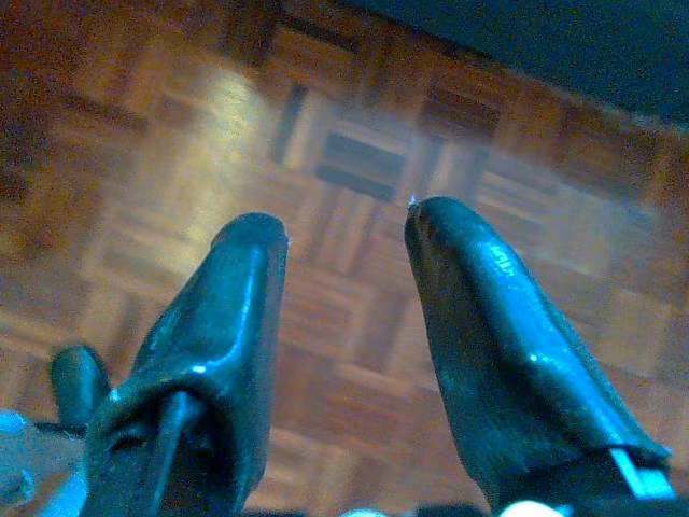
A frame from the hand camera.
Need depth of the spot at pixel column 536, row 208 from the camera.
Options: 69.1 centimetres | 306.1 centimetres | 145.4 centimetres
69.1 centimetres
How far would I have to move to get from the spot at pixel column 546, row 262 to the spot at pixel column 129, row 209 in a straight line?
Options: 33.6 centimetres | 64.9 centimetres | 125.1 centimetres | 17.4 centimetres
64.9 centimetres
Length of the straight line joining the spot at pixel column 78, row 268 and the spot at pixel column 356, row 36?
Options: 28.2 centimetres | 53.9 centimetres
53.9 centimetres
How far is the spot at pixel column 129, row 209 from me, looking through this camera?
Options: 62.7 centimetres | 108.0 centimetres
62.7 centimetres
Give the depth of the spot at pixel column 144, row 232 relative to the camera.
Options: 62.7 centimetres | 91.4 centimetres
62.7 centimetres
